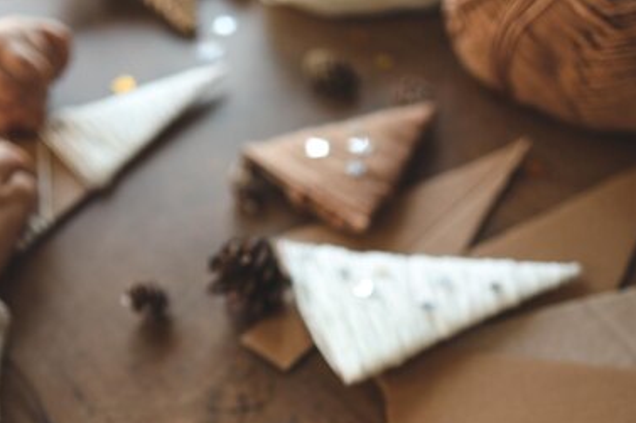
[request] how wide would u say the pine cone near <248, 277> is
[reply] 36 mm.
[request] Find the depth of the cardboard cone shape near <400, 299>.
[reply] 723 mm.
